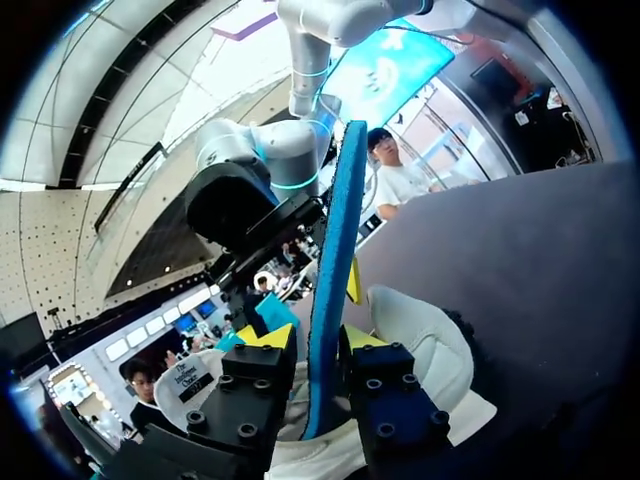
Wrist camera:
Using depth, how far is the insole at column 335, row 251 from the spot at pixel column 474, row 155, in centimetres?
approximately 191.2 centimetres
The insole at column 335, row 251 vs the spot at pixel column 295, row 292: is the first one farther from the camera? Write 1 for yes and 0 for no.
0
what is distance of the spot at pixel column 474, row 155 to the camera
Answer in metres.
approximately 1.284 metres
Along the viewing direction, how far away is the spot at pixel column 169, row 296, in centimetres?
approximately 563.6 centimetres
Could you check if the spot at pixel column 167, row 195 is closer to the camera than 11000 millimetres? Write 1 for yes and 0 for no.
1
